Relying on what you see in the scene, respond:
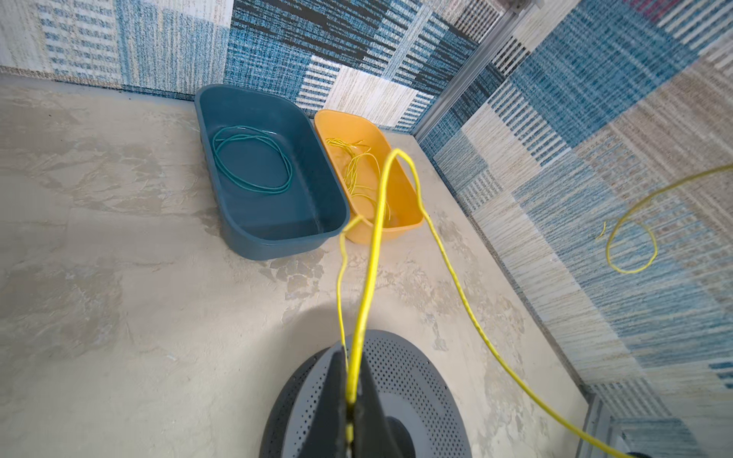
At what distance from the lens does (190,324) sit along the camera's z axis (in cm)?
25.7

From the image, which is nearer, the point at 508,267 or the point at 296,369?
the point at 296,369

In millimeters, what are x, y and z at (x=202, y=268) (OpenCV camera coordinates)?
(-167, 50, 289)

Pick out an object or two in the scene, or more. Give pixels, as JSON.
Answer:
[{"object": "yellow cable", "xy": [367, 285]}]

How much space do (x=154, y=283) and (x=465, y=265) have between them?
53.8 cm

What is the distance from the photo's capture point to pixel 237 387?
0.25m

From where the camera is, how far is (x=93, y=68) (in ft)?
1.12

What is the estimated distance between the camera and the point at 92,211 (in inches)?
10.43

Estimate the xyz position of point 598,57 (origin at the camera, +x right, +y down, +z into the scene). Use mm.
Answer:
(476, -295, 495)

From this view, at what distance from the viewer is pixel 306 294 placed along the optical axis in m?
0.34

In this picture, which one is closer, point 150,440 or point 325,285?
point 150,440

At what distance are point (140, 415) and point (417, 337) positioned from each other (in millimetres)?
327

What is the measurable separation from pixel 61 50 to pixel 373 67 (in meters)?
0.48

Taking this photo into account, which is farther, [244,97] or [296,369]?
[244,97]

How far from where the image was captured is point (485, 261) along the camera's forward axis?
0.61 meters

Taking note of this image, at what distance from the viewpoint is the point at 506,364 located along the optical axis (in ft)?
1.50

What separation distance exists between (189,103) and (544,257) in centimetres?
78.0

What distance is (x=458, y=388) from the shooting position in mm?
380
